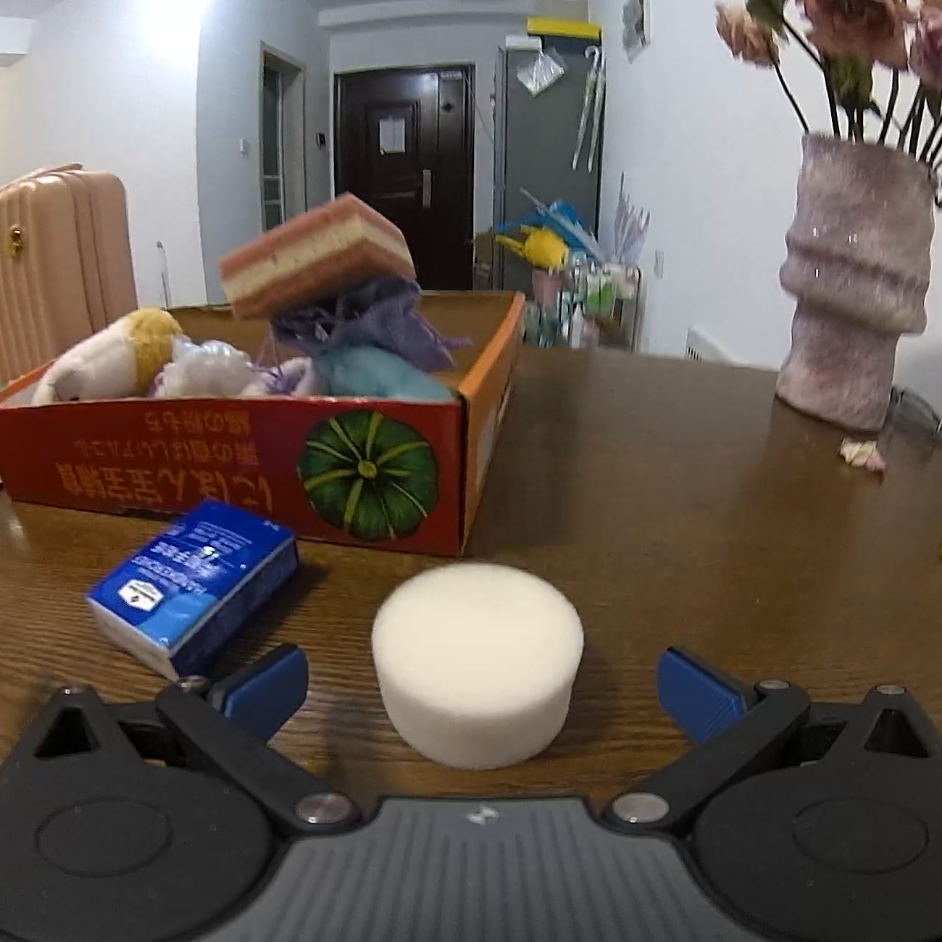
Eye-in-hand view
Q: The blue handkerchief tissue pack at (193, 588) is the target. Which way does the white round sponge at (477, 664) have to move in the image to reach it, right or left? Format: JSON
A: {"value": "left"}
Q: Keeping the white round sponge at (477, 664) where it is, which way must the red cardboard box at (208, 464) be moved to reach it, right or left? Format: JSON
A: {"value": "right"}
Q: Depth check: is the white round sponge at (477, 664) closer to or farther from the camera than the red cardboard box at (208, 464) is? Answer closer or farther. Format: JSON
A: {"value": "closer"}
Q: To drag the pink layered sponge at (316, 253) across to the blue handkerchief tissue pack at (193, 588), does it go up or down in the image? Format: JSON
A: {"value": "down"}
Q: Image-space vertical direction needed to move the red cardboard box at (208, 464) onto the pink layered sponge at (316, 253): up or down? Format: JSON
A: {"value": "up"}
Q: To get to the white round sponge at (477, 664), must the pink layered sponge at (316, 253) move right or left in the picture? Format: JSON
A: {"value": "right"}
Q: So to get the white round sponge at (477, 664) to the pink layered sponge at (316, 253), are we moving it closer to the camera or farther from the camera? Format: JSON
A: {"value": "farther"}
